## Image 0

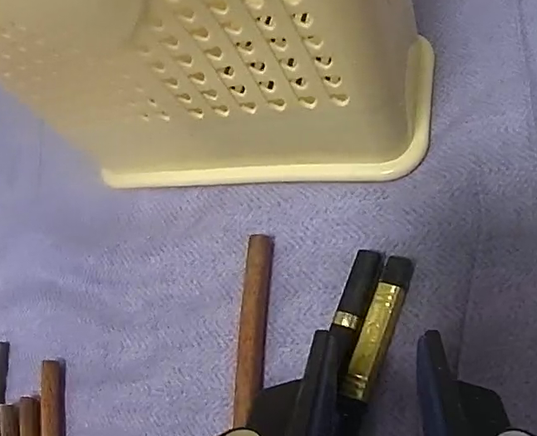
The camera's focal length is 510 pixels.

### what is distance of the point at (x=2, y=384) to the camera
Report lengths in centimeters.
18.3 cm from the camera.

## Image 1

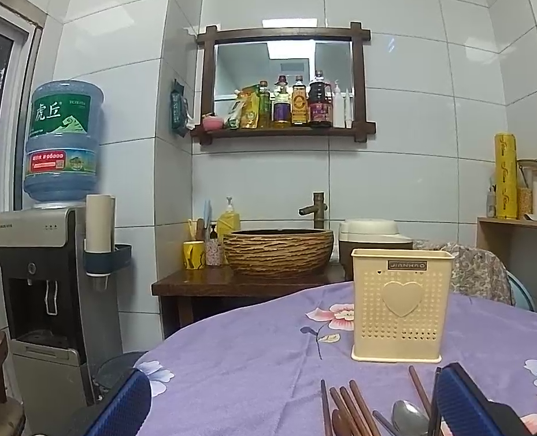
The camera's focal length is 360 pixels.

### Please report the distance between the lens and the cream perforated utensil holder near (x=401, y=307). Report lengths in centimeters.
Looks like 43.9 cm.

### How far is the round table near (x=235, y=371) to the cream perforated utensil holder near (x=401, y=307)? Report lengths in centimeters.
Straight line: 23.7 cm.

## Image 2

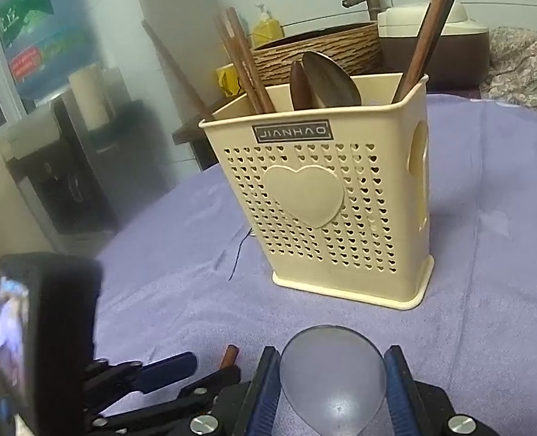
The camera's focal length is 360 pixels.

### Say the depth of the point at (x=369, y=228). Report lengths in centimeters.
That's 21.9 cm.

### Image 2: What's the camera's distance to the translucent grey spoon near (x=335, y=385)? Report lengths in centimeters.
Somewhere near 11.2 cm.

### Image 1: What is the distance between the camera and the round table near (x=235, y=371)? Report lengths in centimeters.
Roughly 43.5 cm.

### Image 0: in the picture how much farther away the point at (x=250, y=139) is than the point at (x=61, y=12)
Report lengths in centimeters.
It's 4.1 cm deeper.

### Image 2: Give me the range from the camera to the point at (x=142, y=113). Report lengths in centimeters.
The point at (x=142, y=113) sits about 97.1 cm away.

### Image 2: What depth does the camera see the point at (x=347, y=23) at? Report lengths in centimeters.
The depth is 105.0 cm.

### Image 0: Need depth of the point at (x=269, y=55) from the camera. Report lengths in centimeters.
About 11.7 cm from the camera.

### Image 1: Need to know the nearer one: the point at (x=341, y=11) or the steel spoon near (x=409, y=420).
It's the steel spoon near (x=409, y=420).

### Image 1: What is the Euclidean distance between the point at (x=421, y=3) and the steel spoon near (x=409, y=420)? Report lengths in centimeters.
Around 182.1 cm.

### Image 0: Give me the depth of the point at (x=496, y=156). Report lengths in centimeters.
I'd estimate 14.0 cm.

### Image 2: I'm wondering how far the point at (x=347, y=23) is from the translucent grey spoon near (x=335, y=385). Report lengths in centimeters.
roughly 119.1 cm

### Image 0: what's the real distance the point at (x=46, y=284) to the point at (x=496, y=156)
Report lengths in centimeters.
Around 17.4 cm.

